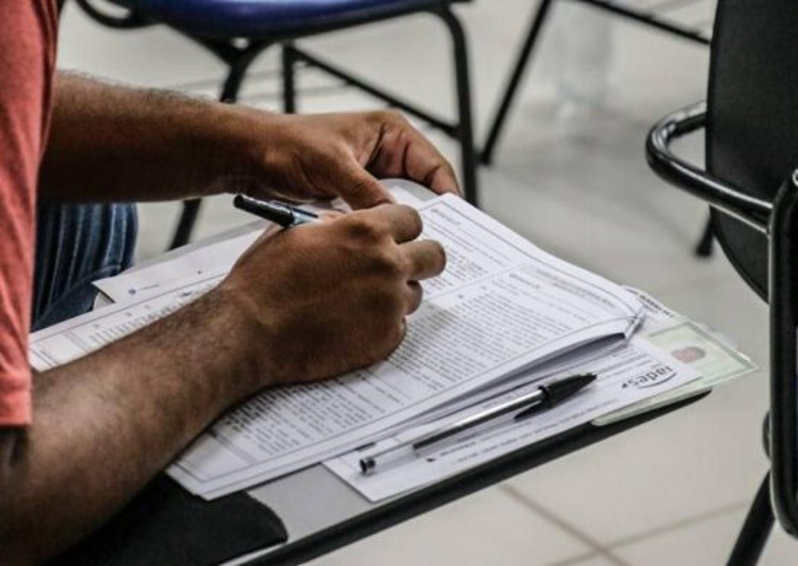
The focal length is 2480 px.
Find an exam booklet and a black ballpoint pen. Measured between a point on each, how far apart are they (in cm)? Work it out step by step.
Exam booklet: pixel (418, 379), depth: about 127.3 cm
Black ballpoint pen: pixel (482, 417), depth: about 123.9 cm
Gap in the image plane: about 3.6 cm
Depth gap = 127.3 - 123.9 = 3.4 cm
Straight-line distance = sqrt(gap in the image plane^2 + depth gap^2) = sqrt(3.6^2 + 3.4^2) = 5.0 cm
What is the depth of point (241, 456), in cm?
121.9
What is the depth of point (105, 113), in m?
1.497
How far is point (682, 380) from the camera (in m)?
1.270
